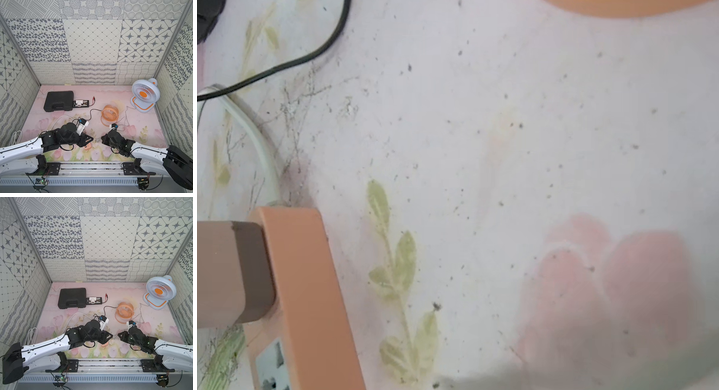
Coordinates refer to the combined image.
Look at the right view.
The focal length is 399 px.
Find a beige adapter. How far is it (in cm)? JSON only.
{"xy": [206, 274], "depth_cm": 16.8}
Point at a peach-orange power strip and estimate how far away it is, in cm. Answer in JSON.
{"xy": [321, 383], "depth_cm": 17.8}
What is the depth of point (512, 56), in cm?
13.1
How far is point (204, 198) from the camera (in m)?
0.360
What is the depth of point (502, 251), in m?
0.134
